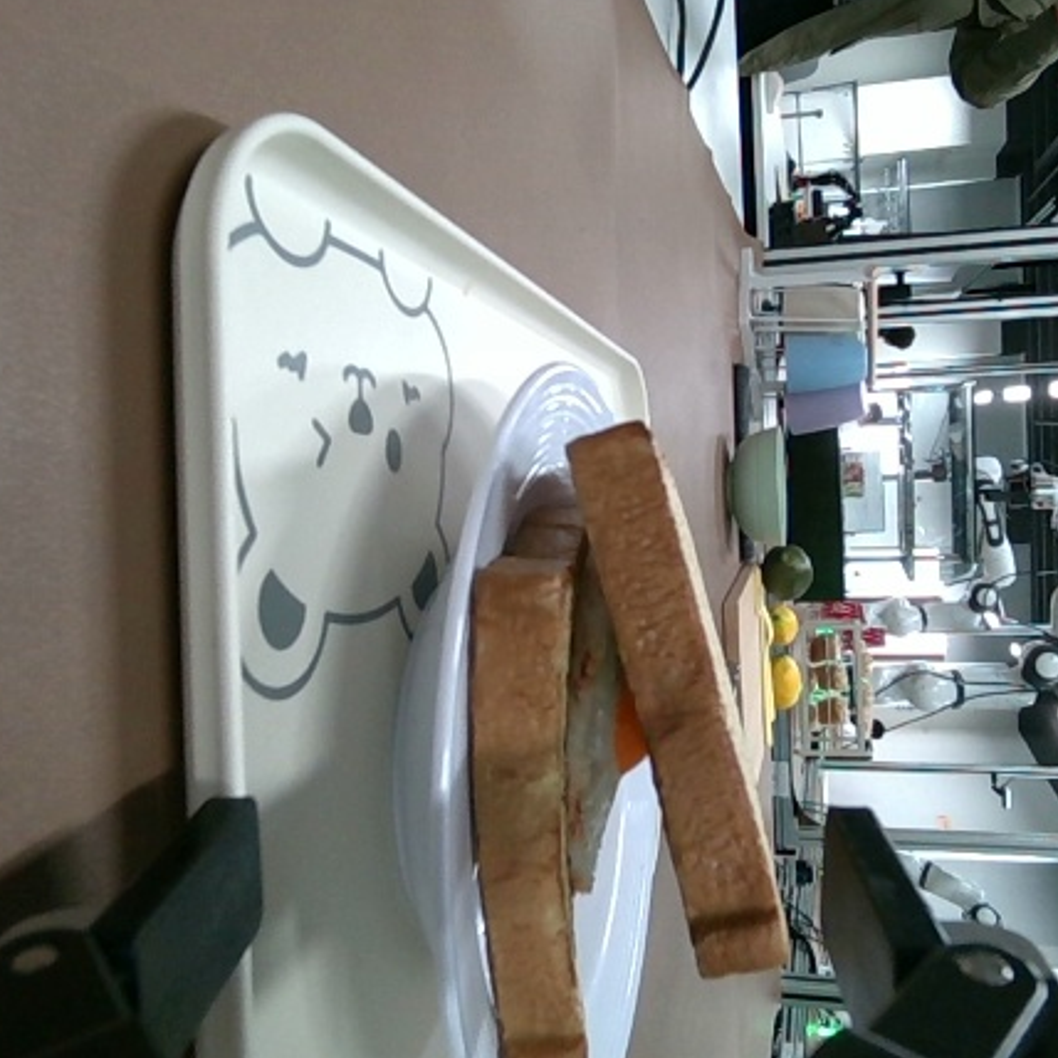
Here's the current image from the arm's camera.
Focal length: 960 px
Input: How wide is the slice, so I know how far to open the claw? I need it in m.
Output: It measures about 0.020 m.
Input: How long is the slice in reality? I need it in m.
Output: I make the slice about 0.118 m.
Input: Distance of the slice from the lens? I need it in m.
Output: About 0.202 m from the camera.
